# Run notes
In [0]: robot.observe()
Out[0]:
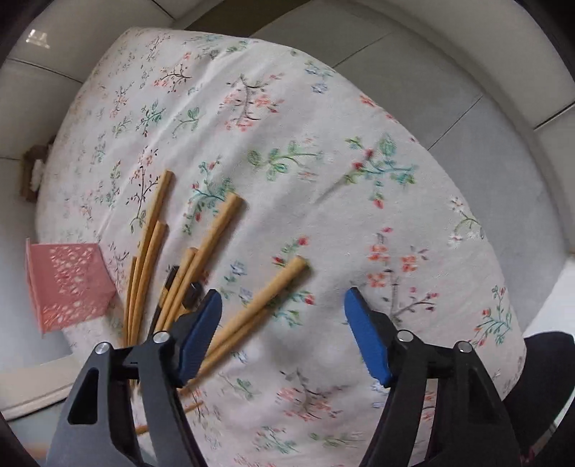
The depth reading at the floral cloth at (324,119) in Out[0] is 12 cm.
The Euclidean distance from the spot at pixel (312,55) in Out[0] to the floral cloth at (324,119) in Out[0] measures 49 cm.
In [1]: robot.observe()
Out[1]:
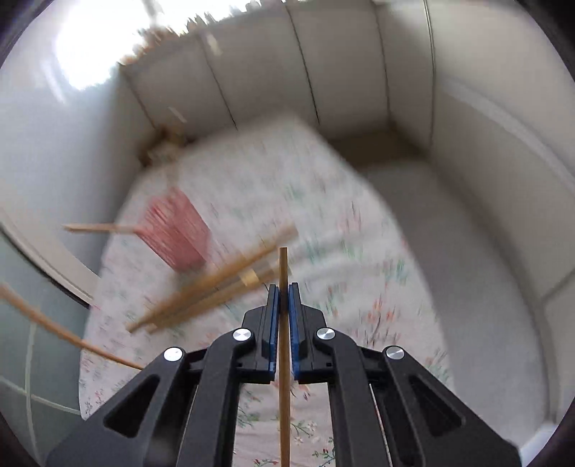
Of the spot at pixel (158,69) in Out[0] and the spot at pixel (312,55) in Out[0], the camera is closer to the spot at pixel (158,69) in Out[0].
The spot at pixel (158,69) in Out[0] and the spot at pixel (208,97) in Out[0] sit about 11 cm from each other.
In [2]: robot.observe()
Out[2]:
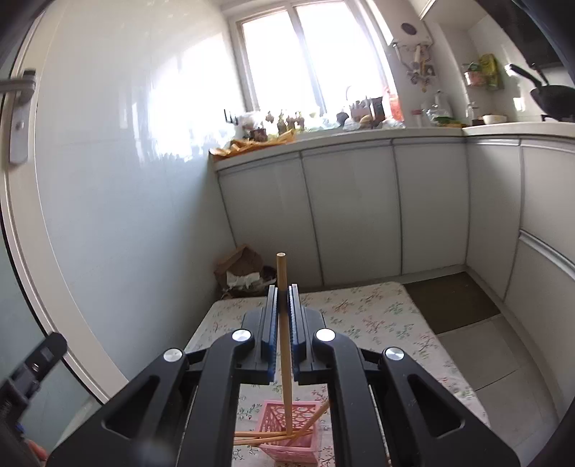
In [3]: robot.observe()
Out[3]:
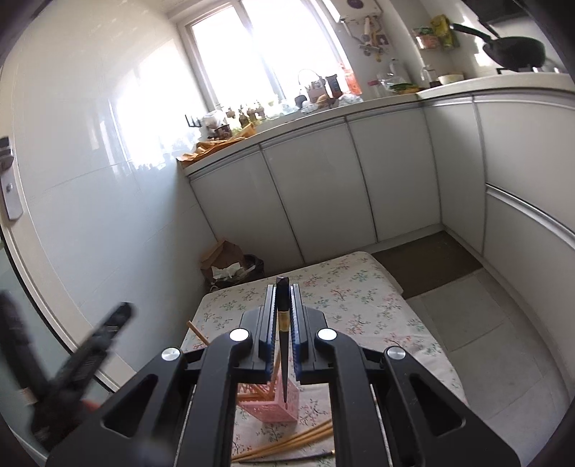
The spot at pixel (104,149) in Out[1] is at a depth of 56 cm.
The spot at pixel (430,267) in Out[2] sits 92 cm from the camera.
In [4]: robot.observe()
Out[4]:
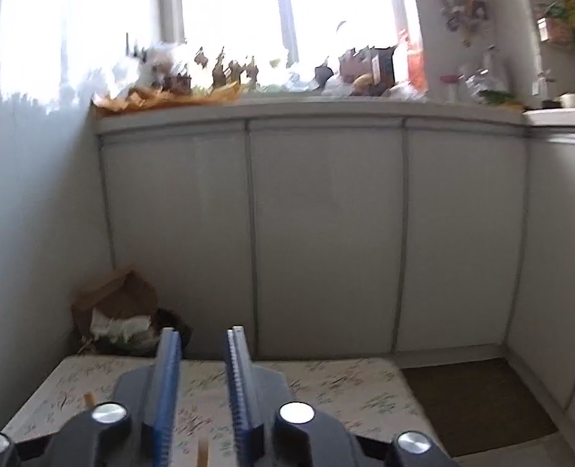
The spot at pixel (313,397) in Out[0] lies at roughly 12 cm from the camera.
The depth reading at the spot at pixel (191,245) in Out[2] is 74 cm.
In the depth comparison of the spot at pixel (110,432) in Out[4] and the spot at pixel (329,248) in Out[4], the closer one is the spot at pixel (110,432) in Out[4].
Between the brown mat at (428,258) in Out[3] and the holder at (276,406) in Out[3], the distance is 98 cm.
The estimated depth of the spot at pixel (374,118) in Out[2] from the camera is 113 cm.
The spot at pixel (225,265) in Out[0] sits 14 cm from the camera.
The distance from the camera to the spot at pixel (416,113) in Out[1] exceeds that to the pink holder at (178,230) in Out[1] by 43 cm.
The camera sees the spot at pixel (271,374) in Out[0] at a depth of 13 cm.
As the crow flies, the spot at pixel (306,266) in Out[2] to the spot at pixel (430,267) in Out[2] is 63 cm.
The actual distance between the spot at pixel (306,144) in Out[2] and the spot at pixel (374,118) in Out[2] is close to 65 cm.
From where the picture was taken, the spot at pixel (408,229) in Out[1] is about 62 cm away.
